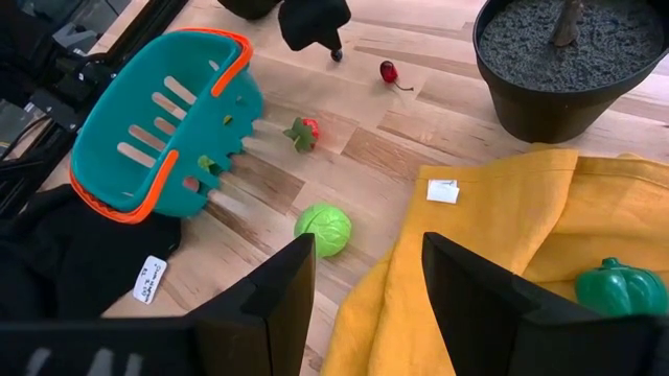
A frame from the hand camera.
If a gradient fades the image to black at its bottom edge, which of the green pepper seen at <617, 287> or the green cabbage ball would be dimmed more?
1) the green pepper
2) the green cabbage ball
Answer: 1
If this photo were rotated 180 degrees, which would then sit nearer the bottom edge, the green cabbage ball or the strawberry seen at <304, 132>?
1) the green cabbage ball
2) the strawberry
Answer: 2
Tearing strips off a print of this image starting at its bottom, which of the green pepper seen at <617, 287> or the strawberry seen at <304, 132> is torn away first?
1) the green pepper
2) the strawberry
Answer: 1
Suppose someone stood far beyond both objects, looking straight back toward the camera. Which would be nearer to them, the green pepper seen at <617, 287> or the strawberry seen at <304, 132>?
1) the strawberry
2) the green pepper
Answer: 1
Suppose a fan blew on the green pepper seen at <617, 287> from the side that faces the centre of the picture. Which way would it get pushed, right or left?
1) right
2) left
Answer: 1
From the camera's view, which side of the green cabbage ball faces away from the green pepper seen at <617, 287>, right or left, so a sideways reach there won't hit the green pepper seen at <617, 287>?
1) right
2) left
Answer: 2
